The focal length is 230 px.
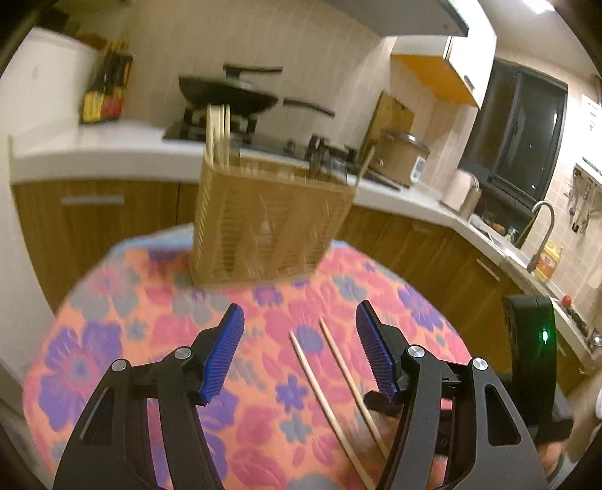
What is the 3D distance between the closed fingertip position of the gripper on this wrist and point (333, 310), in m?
0.183

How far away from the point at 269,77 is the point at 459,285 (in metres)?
1.234

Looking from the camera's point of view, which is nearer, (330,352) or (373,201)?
(330,352)

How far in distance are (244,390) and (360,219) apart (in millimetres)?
539

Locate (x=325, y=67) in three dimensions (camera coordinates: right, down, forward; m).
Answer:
(0.114, -0.832, 0.813)

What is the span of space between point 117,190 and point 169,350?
30.4 centimetres

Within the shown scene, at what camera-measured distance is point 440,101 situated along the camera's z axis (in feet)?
3.665

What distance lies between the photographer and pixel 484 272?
0.766 meters

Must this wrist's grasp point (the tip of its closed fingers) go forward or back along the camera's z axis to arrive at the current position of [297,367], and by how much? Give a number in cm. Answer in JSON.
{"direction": "forward", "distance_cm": 8.1}

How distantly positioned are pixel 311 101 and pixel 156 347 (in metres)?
1.075

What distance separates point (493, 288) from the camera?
28.25 inches

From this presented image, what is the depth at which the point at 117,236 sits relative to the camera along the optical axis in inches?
13.61

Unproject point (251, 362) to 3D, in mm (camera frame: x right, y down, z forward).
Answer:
(-47, 107, 200)

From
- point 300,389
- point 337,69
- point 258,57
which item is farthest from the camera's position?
point 337,69

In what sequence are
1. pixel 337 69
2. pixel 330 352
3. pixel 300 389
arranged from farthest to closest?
pixel 337 69 > pixel 330 352 > pixel 300 389

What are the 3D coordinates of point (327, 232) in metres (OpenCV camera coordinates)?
(0.035, -0.023, 0.302)

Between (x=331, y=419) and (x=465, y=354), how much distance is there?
0.981 feet

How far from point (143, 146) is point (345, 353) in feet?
1.414

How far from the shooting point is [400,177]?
38.03 inches

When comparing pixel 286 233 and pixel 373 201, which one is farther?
pixel 373 201

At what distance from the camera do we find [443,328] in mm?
348

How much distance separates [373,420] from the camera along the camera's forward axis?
0.179 m

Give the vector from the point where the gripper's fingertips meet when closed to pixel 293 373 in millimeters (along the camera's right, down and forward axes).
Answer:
(-7, 86, 74)

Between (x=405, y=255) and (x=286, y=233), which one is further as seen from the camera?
(x=405, y=255)

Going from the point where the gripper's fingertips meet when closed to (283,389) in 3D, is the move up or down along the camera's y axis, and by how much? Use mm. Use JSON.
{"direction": "down", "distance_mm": 94}

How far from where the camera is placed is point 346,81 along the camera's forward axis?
35.02 inches

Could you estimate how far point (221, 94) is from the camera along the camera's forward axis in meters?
0.448
